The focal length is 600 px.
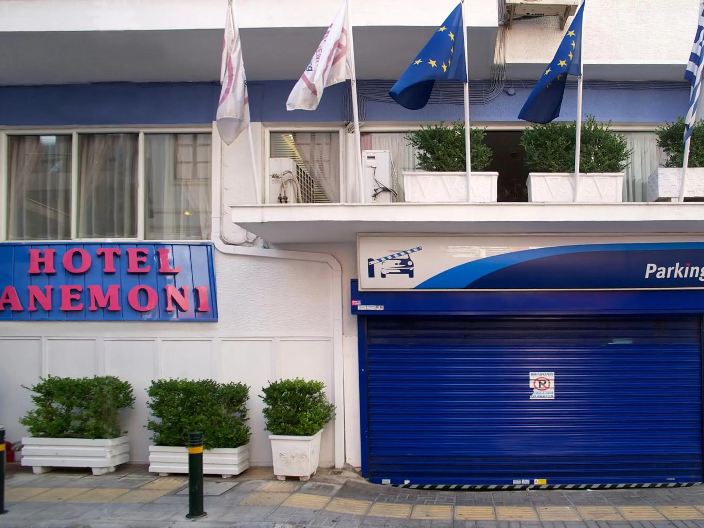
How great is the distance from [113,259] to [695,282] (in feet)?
26.9

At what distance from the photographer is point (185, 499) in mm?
7170

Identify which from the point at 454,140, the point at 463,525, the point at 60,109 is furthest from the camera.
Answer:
the point at 60,109

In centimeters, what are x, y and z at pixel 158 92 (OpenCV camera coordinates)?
(-294, -260, 917)

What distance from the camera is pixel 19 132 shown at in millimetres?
9482

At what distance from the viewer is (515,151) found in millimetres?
9092

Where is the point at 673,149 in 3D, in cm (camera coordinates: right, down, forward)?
(435, -155, 803)

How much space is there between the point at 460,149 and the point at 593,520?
15.7 ft

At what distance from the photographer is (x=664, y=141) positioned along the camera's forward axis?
26.8 ft

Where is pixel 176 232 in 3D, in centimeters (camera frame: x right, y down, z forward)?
(-268, -48, 923)

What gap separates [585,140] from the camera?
7915 mm

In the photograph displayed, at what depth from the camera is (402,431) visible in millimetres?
8316

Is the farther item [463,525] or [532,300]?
[532,300]

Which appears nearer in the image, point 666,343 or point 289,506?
point 289,506

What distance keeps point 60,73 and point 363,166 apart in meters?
4.75

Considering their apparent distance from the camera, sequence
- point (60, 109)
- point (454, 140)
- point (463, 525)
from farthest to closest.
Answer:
point (60, 109), point (454, 140), point (463, 525)

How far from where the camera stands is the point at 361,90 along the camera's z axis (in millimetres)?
8976

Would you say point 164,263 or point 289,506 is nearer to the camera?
point 289,506

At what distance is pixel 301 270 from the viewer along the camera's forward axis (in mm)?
8774

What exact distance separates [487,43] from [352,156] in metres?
2.46

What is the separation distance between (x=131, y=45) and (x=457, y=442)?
7.06 meters

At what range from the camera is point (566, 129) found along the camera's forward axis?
800 cm

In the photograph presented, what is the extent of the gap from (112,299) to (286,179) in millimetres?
3091
